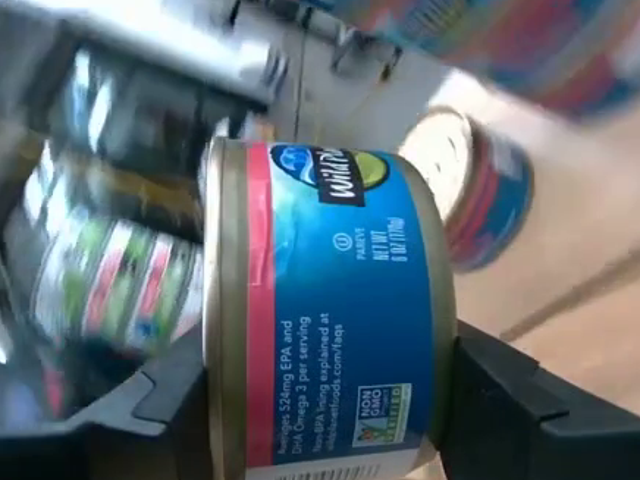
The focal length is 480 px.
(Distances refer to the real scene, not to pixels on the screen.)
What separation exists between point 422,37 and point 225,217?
0.465 ft

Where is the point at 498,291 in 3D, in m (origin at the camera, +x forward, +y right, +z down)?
(0.256, 0.093, 0.027)

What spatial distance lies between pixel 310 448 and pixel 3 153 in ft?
13.460

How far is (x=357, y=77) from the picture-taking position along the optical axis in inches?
141.51

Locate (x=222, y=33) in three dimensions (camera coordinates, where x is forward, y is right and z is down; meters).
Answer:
(4.064, -0.848, -1.781)

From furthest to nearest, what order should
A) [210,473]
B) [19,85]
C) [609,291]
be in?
[19,85] → [609,291] → [210,473]

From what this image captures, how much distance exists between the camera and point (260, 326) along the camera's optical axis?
3.02 inches

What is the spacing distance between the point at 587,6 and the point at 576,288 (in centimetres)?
11.2

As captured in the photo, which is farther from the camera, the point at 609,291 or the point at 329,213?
the point at 609,291

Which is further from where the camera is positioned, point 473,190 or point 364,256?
point 473,190

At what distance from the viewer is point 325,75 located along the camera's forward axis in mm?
4096

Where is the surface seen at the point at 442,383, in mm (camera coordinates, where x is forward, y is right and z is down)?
(84, 21, 25)

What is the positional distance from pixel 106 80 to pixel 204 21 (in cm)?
97.3

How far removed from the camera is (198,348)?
0.081 metres

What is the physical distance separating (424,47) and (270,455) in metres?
0.169

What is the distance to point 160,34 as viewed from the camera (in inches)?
155.83

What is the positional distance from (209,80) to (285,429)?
4349mm

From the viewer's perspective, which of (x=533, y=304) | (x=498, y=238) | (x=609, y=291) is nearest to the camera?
(x=609, y=291)

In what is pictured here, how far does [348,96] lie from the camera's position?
143.62 inches

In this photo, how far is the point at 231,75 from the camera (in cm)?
408.4

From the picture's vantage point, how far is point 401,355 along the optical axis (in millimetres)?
82

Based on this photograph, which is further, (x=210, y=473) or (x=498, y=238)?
(x=498, y=238)

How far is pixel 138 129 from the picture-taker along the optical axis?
12.515ft
